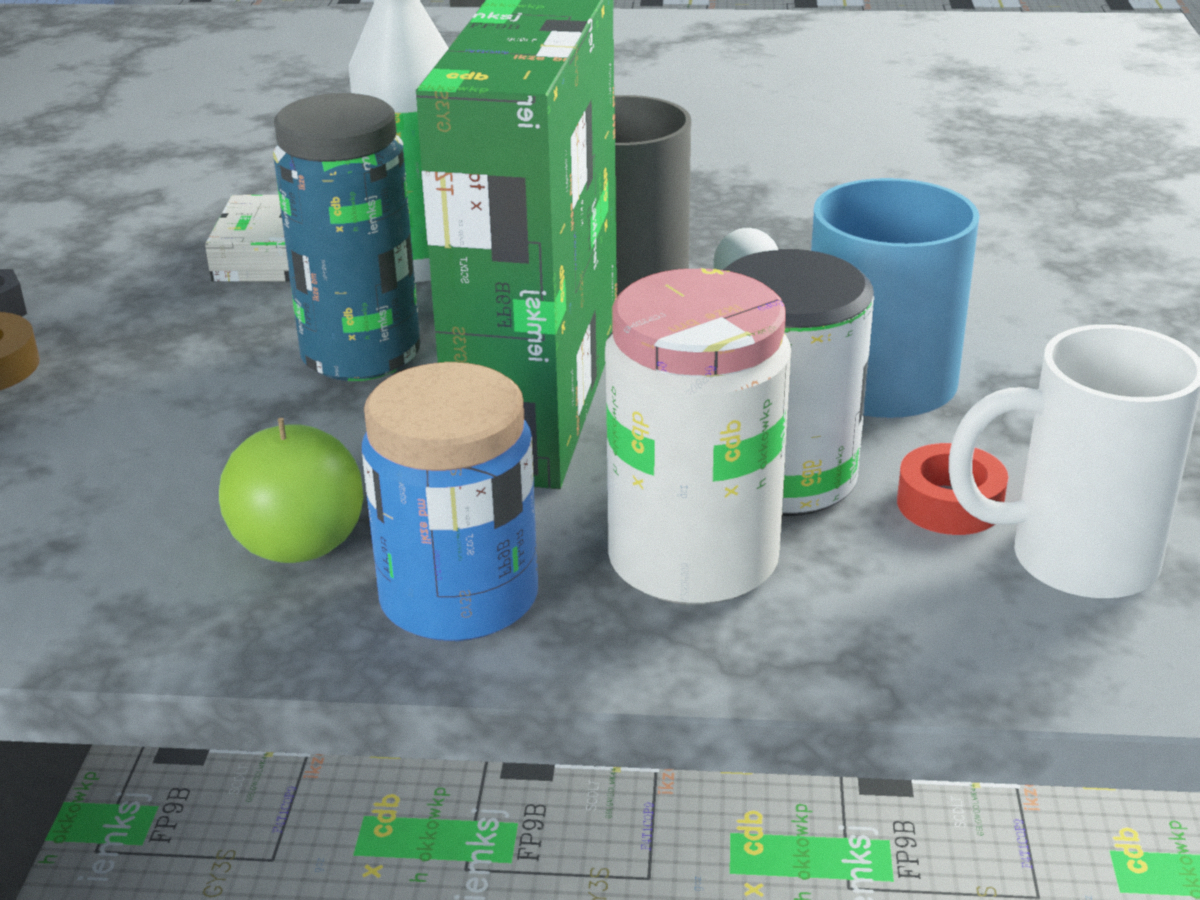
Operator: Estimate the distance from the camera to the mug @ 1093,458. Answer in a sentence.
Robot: It's 67.2 centimeters away.
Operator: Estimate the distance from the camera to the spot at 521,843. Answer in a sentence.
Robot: It's 168.7 centimeters away.
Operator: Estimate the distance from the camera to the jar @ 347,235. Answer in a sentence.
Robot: It's 82.4 centimeters away.
